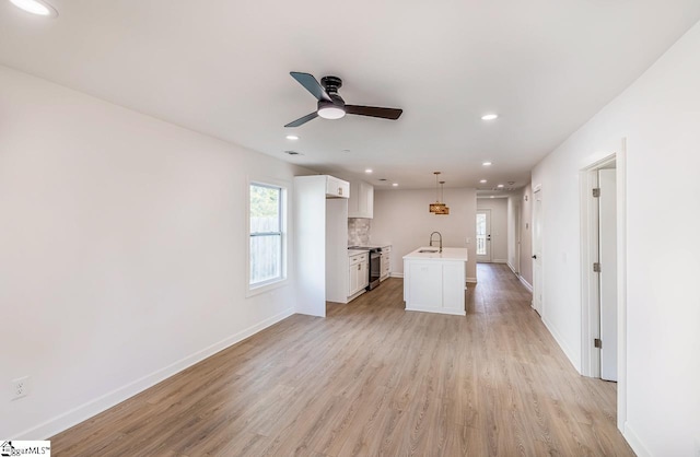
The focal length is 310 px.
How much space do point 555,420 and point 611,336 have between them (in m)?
1.20

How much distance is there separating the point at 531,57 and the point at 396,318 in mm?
4046

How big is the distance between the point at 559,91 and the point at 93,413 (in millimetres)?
4283

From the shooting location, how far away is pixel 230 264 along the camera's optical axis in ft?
12.7

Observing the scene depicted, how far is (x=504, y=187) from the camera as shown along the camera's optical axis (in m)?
8.14

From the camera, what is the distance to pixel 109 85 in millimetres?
2232

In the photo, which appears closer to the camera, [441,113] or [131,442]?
[131,442]

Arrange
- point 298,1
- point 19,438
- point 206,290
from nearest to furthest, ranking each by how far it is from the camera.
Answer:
point 298,1 → point 19,438 → point 206,290

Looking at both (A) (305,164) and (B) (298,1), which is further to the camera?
(A) (305,164)

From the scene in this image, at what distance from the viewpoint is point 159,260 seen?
9.78 feet

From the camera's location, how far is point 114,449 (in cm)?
208

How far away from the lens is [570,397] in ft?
8.84

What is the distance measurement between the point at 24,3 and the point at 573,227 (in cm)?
440

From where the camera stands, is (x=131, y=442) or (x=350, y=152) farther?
(x=350, y=152)

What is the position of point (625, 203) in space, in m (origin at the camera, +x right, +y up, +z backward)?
(1.96, 0.18, -2.22)

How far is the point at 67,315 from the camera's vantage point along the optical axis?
2293mm

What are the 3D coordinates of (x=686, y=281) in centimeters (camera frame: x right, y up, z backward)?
(172, -27, -160)

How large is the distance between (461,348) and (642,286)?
2161 millimetres

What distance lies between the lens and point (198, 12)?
144cm

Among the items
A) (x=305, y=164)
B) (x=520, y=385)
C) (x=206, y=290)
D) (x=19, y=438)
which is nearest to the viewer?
(x=19, y=438)

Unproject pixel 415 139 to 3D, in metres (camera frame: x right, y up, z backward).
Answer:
(0.74, 1.02, -3.56)

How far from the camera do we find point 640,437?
2.01 metres

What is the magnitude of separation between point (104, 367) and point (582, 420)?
3763mm
